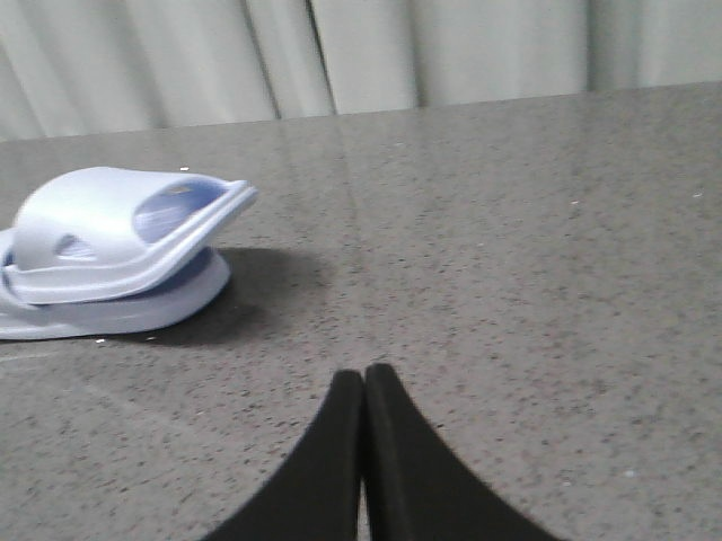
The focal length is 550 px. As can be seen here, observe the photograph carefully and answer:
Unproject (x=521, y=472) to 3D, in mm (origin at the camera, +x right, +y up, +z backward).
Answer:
(63, -86, -224)

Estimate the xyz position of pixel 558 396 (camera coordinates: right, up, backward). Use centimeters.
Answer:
(8.7, -6.2, -25.1)

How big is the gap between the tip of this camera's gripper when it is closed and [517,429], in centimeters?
14.6

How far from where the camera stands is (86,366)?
13.22 inches

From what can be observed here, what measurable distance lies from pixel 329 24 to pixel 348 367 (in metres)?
0.400

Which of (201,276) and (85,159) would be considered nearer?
(201,276)

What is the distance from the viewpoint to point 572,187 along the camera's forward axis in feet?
1.293

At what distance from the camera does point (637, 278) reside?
0.304 metres

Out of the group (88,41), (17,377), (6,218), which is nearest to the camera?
(17,377)

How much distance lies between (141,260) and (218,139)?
14.78 inches

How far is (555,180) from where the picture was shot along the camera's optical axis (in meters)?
0.407

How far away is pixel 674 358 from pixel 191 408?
0.778 ft

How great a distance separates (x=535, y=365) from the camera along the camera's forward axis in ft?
0.879

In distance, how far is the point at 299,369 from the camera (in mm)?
298

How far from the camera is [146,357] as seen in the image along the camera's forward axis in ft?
1.088

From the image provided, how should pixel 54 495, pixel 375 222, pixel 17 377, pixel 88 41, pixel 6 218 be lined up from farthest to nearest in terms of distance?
pixel 88 41
pixel 6 218
pixel 375 222
pixel 17 377
pixel 54 495

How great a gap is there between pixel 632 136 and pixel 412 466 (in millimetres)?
433

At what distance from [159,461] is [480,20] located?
0.463m

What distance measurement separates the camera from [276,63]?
24.11 inches

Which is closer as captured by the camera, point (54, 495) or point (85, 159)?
point (54, 495)

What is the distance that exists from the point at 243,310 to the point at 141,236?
0.088m

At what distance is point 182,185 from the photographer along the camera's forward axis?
1.059ft

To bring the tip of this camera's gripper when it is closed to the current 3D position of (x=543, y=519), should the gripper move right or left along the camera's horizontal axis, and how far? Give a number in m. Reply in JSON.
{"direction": "right", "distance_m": 0.065}

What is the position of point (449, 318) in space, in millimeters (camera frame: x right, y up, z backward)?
(47, -33, -307)

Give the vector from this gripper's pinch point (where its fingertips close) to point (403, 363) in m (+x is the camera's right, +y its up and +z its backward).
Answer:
(0.019, -0.022, -0.169)

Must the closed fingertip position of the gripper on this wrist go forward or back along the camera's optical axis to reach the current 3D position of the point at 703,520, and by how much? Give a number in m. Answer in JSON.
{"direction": "forward", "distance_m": 0.078}

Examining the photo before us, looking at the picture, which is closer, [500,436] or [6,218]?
[500,436]
